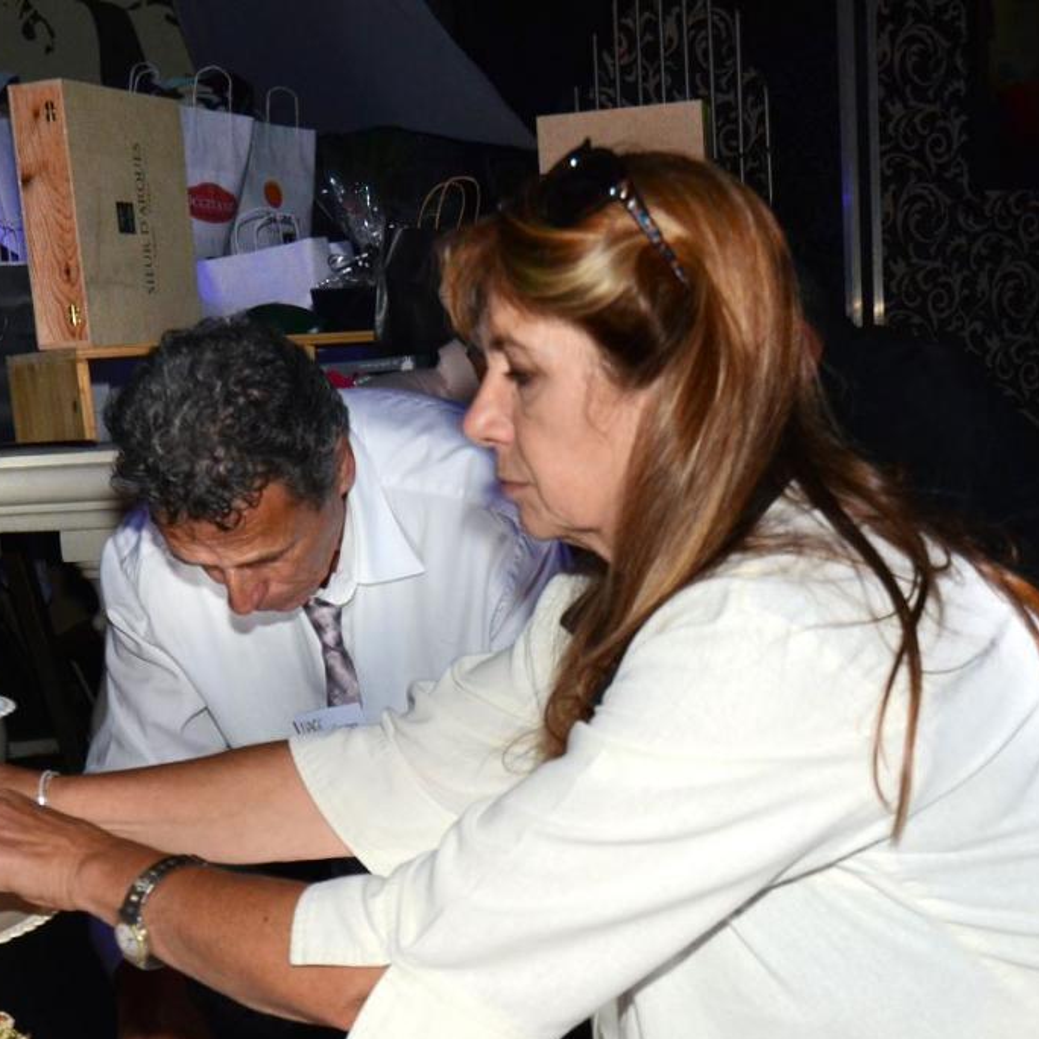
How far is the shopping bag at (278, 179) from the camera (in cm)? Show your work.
Edge pixels: (286, 87), (253, 250)
True size ~ 33.4 cm
Apparent size = sqrt((286 - 253)**2 + (250 - 87)**2) = 166 px
Focal length ~ 1860 px
Depth = focal length * true size / apparent size = 1860 * 33.4 / 166 = 374.2 cm
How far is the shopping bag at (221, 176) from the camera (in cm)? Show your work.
Edge pixels: (212, 69), (226, 253)
True size ~ 35.4 cm
Apparent size = sqrt((226 - 212)**2 + (253 - 69)**2) = 185 px
Depth = focal length * true size / apparent size = 1860 * 35.4 / 185 = 355.9 cm
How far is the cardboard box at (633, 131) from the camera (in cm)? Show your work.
Edge pixels: (536, 142), (709, 128)
True size ~ 25.2 cm
Apparent size = sqrt((709 - 536)**2 + (142 - 128)**2) = 174 px
Depth = focal length * true size / apparent size = 1860 * 25.2 / 174 = 269.4 cm
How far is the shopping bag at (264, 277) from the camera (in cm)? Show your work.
Edge pixels: (197, 282), (331, 270)
True size ~ 25.6 cm
Apparent size = sqrt((331 - 197)**2 + (282 - 270)**2) = 135 px
Depth = focal length * true size / apparent size = 1860 * 25.6 / 135 = 352.7 cm
